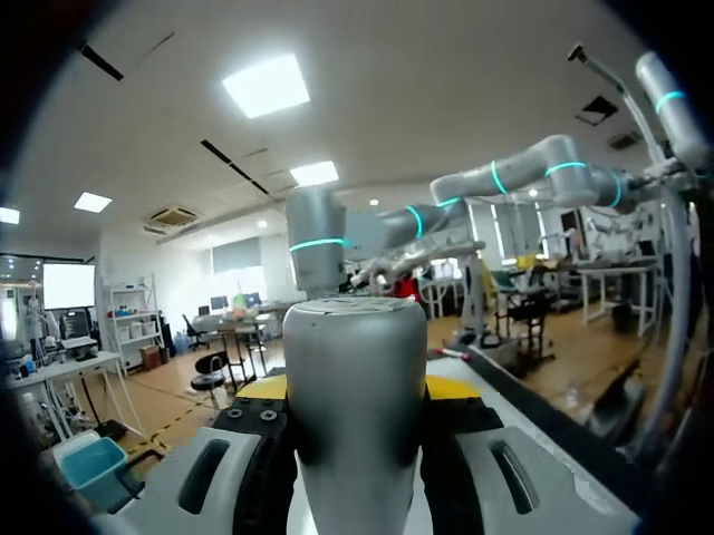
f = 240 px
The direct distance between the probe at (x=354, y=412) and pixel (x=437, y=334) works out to 3.50 meters.
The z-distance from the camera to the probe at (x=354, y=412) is 0.06 meters.
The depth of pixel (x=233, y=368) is 2.57 meters.
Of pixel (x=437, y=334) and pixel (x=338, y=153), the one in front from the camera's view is pixel (x=338, y=153).
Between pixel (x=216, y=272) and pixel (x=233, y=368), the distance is 3.05 meters.
